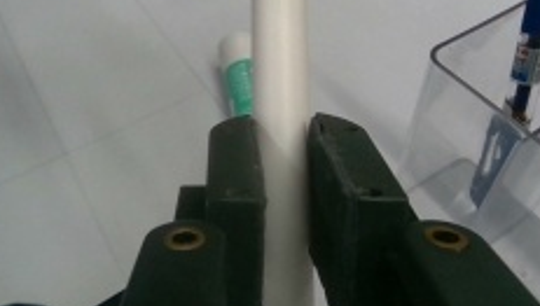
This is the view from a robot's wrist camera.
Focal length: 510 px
From the lens, point <183, 45> is about 34 cm away.
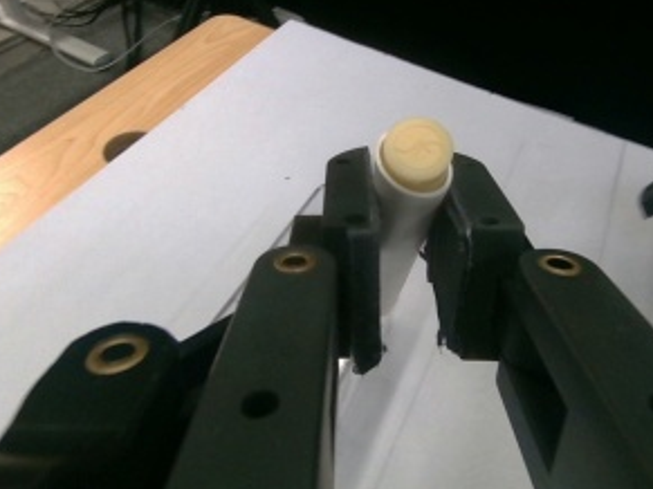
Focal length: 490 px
From the lens, point <146, 176> is about 40 cm away.
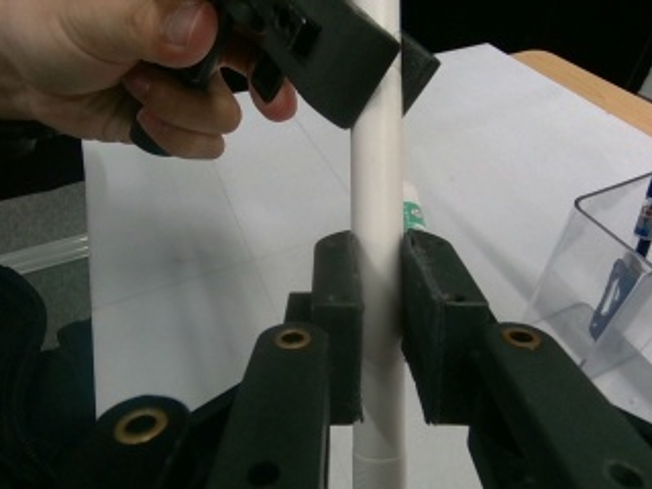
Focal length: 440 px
From the lens, point <196, 21> is about 14 cm away.
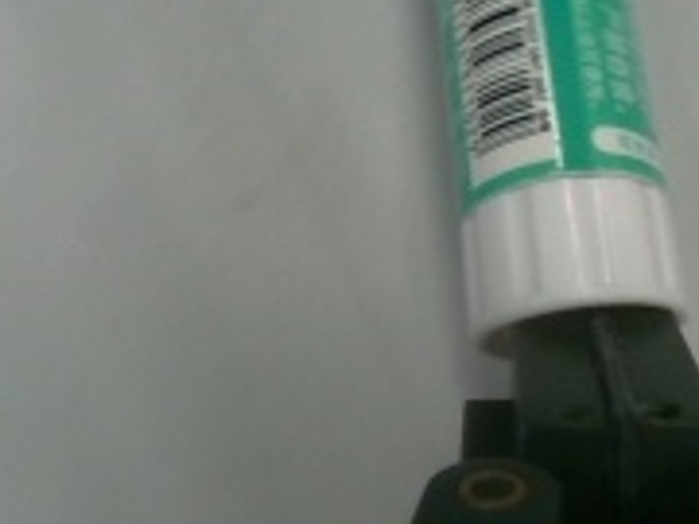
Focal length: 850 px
From the lens, the tube located at <541, 56> is about 11 cm away.
